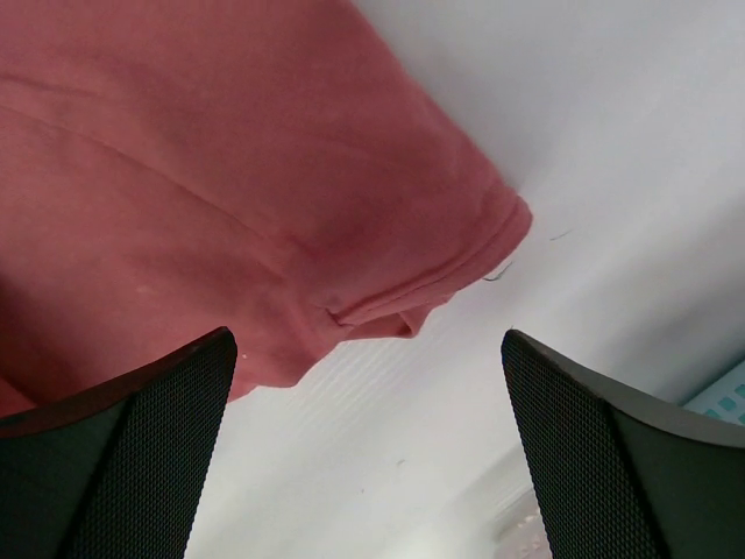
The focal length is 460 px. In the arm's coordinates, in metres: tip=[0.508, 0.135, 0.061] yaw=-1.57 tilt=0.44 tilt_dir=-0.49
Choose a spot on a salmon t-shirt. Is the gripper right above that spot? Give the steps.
Salmon t-shirt: pixel (236, 165)
Where the gripper would land: (352, 296)
Error right in the picture ≈ -0.036 m
Error up in the picture ≈ 0.048 m
Picture right, in the arm's axes = (cos(yaw), sin(yaw)) = (cos(-1.57), sin(-1.57)) = (0.001, -1.000)
Picture up, in the arm's axes = (-sin(yaw), cos(yaw)) = (1.000, 0.001)
Move = error right × picture right + error up × picture up = -0.036 × (0.001, -1.000) + 0.048 × (1.000, 0.001) = (0.048, 0.036) m
Goal = tip + move = (0.508, 0.135) + (0.048, 0.036) = (0.556, 0.171) m
Distance to move = √(0.048² + 0.036²) = 0.060 m
Lined up (within 0.02 m)? 0.060 ≥ 0.02, so no
